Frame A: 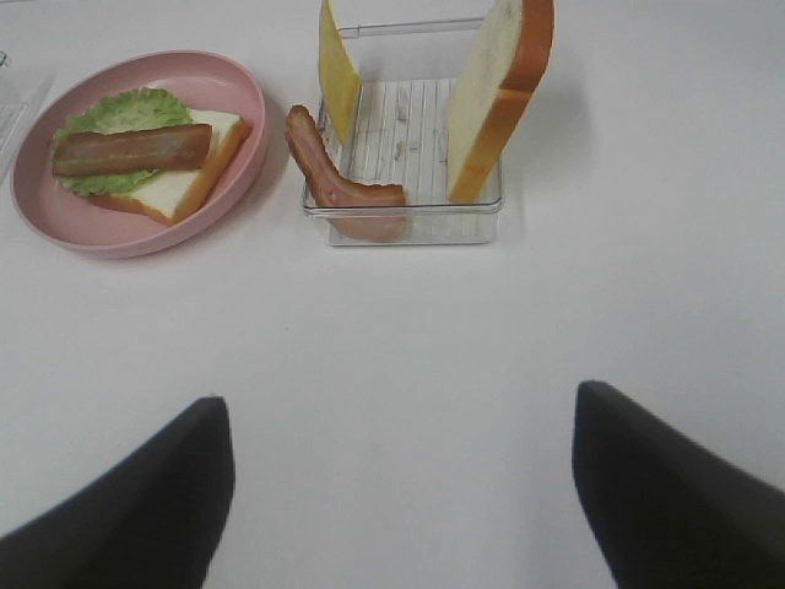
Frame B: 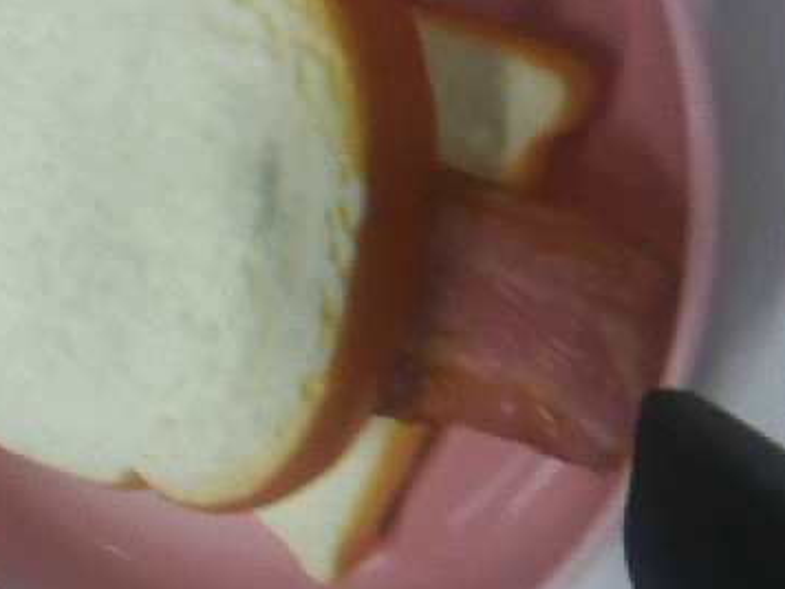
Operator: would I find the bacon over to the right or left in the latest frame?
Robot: right
